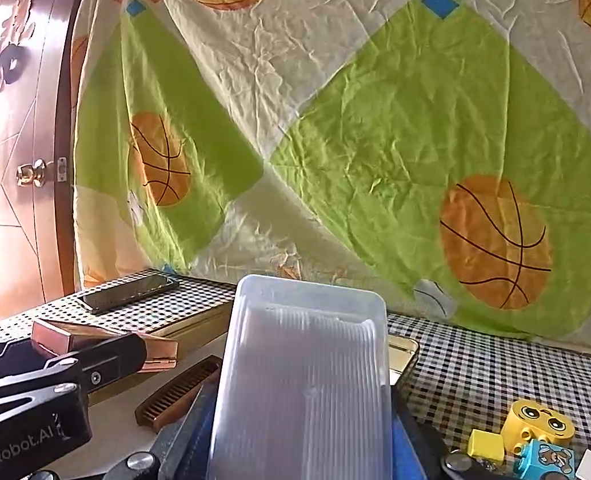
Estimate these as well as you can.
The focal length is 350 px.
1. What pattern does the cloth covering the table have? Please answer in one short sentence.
The cloth has a black and white checked pattern.
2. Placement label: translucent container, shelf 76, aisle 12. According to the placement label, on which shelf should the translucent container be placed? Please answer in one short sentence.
The translucent container should be placed on shelf 76.
3. camera to the spot @ (x=178, y=394) distance pls
Use centimetres. Reply in plain English.
I'd estimate 23.7 centimeters.
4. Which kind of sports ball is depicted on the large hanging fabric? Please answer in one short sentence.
The fabric depicts basketballs.
5. How much distance separates the camera from pixel (x=91, y=420) in centimetres? Reply in plain English.
20.6 centimeters, roughly.
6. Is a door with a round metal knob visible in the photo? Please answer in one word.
Yes
